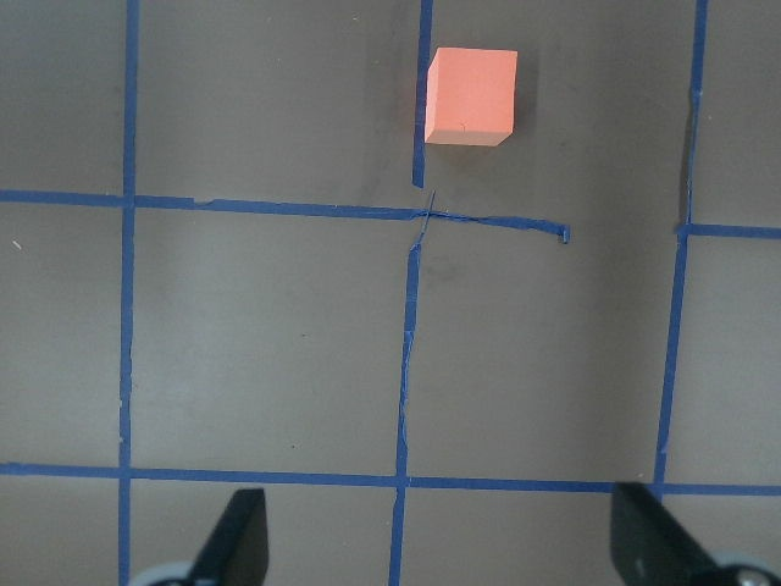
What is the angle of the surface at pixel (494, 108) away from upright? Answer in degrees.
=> 89 deg
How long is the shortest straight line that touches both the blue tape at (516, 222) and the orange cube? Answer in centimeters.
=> 5.6 cm
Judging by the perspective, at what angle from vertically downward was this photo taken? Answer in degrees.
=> 6 deg
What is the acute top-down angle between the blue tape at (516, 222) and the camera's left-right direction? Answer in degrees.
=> 11 deg
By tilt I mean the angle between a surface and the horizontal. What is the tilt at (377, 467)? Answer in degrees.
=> 0 deg
